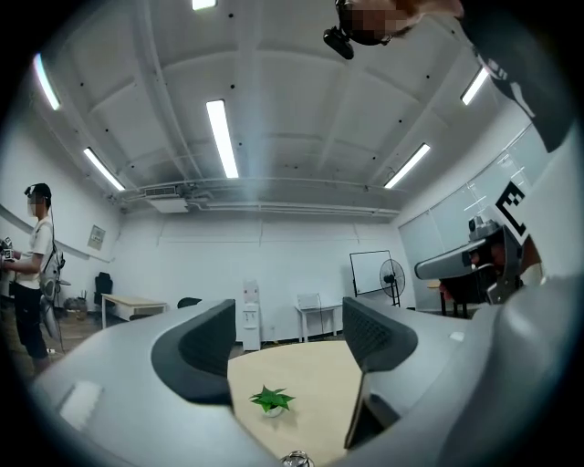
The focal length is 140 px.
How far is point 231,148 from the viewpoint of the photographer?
5.089ft

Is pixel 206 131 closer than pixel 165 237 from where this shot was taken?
Yes

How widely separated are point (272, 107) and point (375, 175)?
9.278 feet

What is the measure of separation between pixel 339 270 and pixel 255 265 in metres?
1.838

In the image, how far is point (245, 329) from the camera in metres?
2.057

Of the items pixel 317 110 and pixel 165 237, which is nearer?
pixel 317 110

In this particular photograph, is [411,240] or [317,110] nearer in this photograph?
[317,110]

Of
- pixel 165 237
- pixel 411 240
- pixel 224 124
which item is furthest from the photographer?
pixel 411 240

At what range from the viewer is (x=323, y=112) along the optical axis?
74.85 inches

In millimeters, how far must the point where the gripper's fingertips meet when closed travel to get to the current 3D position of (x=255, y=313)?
2576

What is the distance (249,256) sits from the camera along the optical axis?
109.26 inches

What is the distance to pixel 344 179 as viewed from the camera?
11.416 ft

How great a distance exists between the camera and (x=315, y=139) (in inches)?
94.56

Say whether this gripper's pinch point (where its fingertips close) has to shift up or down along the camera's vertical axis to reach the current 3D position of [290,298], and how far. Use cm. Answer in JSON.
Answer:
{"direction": "down", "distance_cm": 126.0}

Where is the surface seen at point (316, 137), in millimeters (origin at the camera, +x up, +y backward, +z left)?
(1873, -2361, -473)

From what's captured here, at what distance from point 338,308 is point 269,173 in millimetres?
3396

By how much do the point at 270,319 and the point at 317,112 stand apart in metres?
3.863

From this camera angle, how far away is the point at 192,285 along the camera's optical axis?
7.691 ft

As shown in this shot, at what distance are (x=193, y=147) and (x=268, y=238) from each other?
2414 millimetres

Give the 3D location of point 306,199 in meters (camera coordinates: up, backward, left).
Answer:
(0.866, -3.480, -0.365)

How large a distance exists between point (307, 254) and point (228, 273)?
1.708 meters

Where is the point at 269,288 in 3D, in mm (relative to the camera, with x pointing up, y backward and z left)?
(-1108, -2594, 441)

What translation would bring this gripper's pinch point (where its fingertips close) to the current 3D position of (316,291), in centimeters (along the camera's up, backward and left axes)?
(-116.8, -260.3, -49.4)

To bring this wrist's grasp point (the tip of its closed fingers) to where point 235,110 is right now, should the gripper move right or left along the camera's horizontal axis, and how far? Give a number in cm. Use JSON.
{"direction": "left", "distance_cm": 91.1}

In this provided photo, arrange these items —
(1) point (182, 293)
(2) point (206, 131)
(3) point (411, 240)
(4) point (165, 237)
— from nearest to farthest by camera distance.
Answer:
(2) point (206, 131) → (1) point (182, 293) → (4) point (165, 237) → (3) point (411, 240)

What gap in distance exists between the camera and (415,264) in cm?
287.1

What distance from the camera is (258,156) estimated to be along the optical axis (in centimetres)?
264.9
